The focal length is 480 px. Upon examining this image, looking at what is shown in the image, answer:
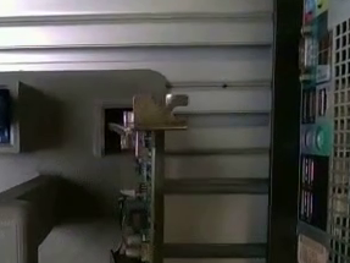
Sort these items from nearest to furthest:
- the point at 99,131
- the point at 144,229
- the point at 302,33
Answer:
the point at 144,229, the point at 99,131, the point at 302,33

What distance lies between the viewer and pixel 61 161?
0.282 m

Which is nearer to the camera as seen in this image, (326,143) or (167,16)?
(326,143)

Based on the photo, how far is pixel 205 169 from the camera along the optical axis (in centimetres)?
29.7

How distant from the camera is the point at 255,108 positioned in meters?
0.301

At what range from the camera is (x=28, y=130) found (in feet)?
0.858

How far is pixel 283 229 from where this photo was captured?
284 millimetres

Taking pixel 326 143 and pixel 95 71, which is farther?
pixel 95 71

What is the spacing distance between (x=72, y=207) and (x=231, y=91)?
117 mm

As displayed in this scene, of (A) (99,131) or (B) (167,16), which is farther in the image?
(B) (167,16)

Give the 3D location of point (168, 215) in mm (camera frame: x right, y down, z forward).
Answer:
(-4, 52, 294)

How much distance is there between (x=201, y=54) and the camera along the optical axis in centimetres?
29.9

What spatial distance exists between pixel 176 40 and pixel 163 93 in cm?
3.2

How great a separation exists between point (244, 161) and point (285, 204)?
0.035 metres

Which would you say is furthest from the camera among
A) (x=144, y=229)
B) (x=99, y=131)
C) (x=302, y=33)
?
(x=302, y=33)

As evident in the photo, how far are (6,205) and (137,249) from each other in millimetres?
87

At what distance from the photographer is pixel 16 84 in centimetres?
24.3

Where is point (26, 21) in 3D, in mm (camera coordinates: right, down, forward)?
(-90, -67, 288)

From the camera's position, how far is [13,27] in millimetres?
287

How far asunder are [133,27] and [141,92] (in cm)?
3.9

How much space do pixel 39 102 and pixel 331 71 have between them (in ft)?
0.515

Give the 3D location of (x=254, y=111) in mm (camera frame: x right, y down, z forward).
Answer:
(46, -11, 301)

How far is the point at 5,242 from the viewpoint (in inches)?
5.58
